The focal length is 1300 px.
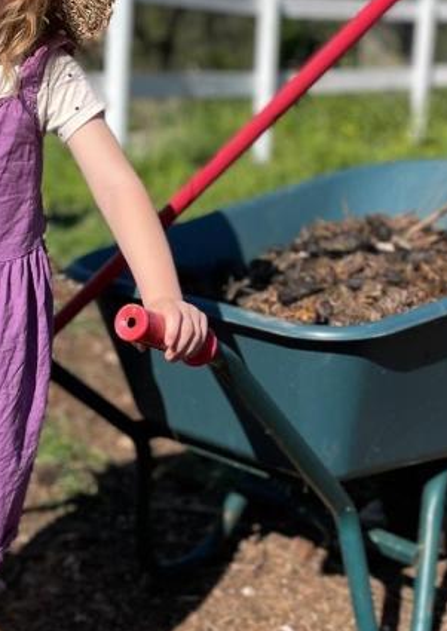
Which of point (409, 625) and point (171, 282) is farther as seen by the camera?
point (409, 625)

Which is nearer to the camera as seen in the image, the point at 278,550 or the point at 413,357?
the point at 413,357

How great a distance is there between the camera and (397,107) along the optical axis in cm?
999

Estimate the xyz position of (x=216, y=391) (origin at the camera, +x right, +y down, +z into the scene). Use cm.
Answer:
(-2, 15, 259)

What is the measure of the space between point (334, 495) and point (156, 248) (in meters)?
0.66

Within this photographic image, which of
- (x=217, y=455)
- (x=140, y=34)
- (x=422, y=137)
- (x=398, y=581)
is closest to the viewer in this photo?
(x=217, y=455)

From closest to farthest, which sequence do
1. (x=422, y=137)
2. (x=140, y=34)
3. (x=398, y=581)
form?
1. (x=398, y=581)
2. (x=422, y=137)
3. (x=140, y=34)

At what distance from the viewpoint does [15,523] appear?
2.28m

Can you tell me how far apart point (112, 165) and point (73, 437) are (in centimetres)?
192

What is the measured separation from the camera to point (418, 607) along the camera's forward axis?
2765mm

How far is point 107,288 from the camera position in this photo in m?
2.62

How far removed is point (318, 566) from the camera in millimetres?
3238

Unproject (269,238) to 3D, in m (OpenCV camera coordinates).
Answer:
(0.12, -0.20, 3.32)

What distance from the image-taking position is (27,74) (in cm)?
216

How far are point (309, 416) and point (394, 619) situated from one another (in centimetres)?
82

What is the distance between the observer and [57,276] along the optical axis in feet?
9.44

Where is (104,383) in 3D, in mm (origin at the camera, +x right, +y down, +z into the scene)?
(-411, 236, 4484)

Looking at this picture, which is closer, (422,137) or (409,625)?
(409,625)

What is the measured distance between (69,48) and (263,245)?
1.13 m

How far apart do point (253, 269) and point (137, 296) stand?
49 centimetres

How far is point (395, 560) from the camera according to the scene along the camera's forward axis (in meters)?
3.18

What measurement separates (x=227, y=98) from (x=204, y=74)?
3.60 feet

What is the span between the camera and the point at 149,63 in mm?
19583
